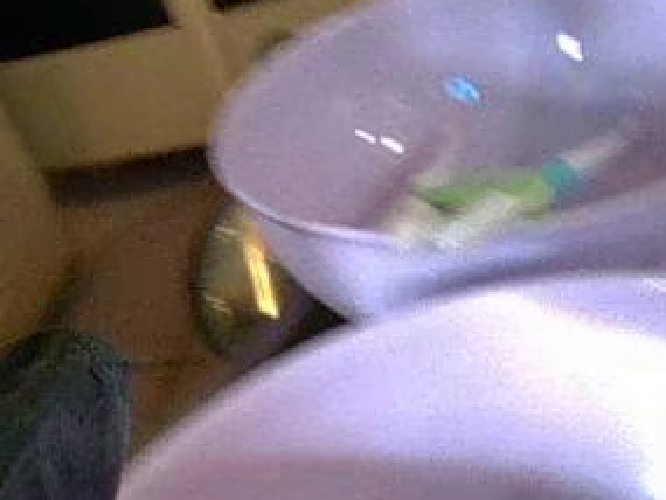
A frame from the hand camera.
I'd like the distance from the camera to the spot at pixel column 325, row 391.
It's about 15 cm away.
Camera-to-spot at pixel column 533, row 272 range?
The camera is 17 cm from the spot at pixel column 533, row 272.
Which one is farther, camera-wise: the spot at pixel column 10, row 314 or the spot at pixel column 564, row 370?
The spot at pixel column 10, row 314.
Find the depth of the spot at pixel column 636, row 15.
Around 26 cm.
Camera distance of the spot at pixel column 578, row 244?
Estimated at 17 cm.
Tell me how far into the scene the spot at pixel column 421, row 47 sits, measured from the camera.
It's roughly 27 cm from the lens.
